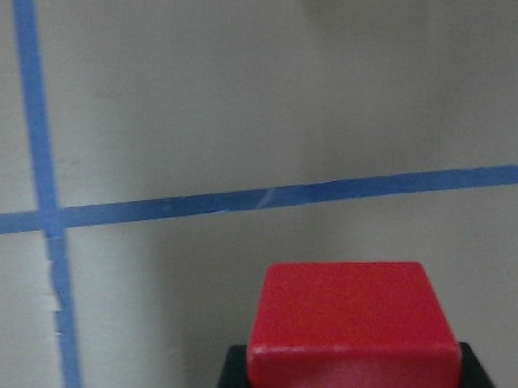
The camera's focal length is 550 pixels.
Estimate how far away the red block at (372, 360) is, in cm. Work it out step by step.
Physical size ~ 4.9 cm
Edges: (248, 360), (459, 360)
Size in the image = 459 - 248 = 211 px
Distance = focal length * physical size / size in the image = 550 * 4.9 / 211 = 12.8 cm
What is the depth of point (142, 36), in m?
0.252
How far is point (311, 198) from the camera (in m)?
0.269
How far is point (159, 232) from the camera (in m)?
0.267
